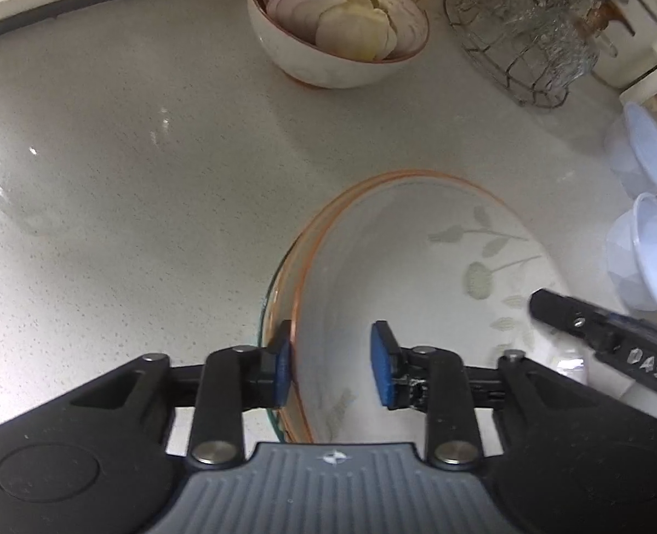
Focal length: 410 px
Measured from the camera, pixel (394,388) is 10.8 cm away.
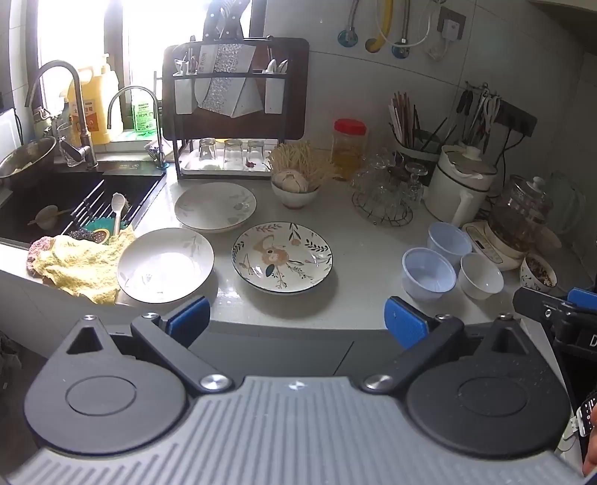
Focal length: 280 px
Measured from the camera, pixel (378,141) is 80.2 cm away.
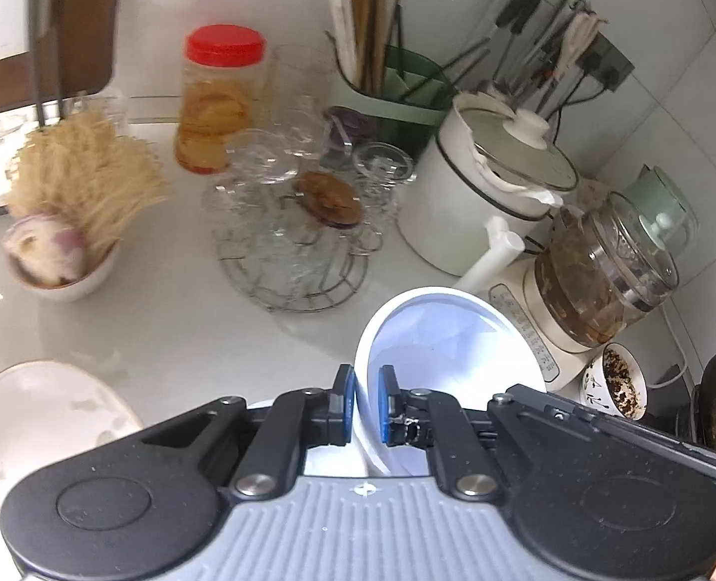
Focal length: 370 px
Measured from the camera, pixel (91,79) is 28.4 cm away.
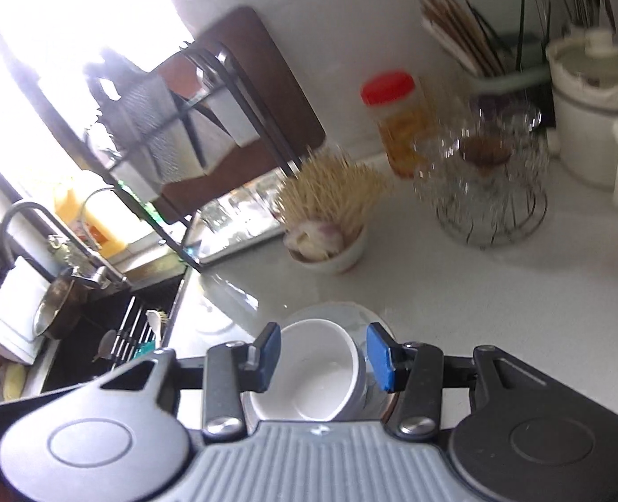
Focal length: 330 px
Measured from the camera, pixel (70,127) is 73.2 cm away.
